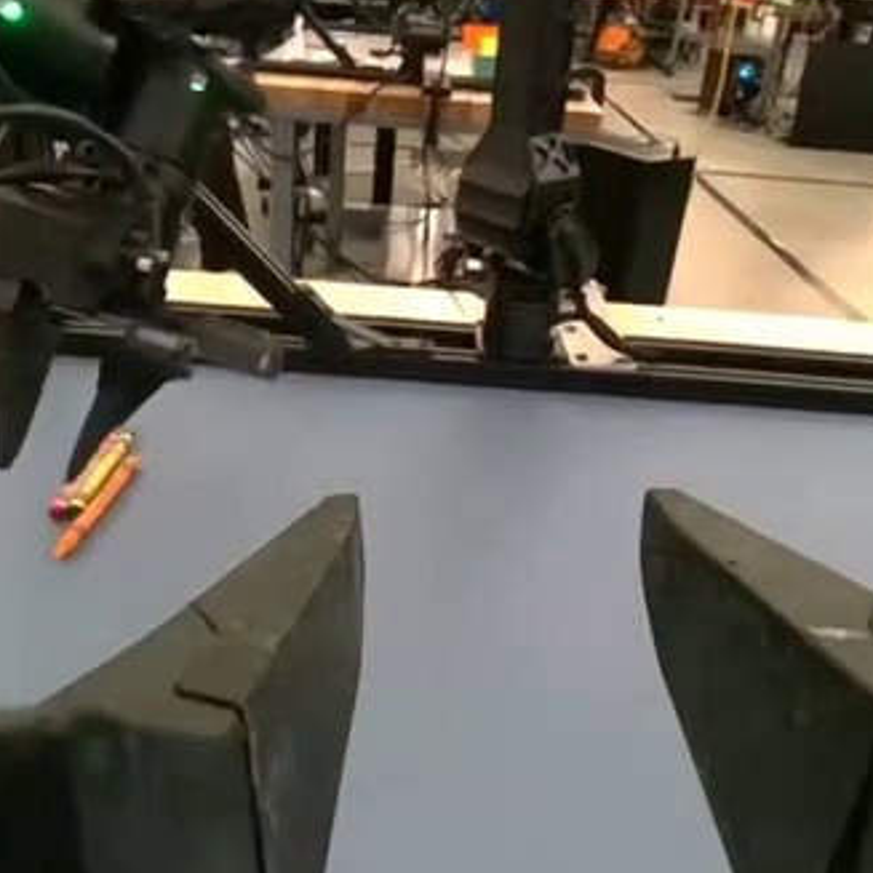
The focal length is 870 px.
[request] my fingertips and the orange crayon located at (126, 471), less than 200 mm apart?
(A) Yes
(B) No
[reply] (B)
